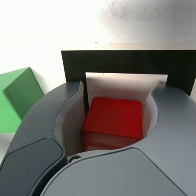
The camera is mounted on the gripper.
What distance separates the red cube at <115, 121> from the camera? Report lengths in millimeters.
125 millimetres.
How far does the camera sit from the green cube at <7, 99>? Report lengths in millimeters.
117 millimetres.
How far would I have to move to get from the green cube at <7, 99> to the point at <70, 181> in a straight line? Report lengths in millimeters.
89 millimetres.
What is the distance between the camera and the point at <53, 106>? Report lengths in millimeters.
91 millimetres.
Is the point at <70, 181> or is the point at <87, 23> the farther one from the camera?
The point at <87, 23>.
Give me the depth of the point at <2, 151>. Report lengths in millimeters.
242 millimetres.
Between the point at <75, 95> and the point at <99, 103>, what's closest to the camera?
The point at <75, 95>.
